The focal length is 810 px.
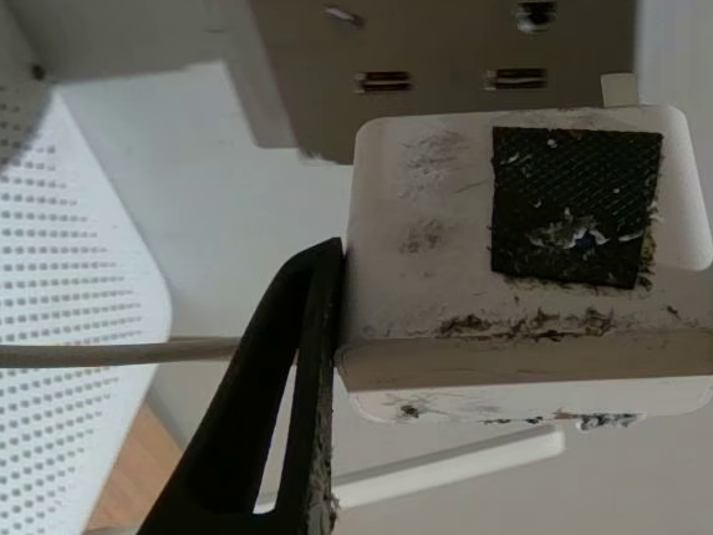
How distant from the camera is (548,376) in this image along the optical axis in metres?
0.111

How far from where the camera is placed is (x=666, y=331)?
0.106 m

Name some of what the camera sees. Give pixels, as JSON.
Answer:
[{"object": "white adapter", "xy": [433, 223]}]

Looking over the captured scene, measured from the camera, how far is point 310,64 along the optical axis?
0.196m

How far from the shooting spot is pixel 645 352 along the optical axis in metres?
0.107

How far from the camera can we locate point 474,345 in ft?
0.362
